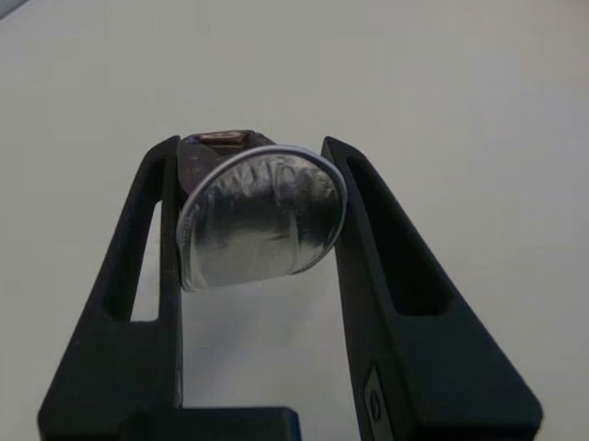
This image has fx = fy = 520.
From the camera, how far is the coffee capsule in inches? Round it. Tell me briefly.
4 inches from the camera.

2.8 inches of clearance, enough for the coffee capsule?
yes

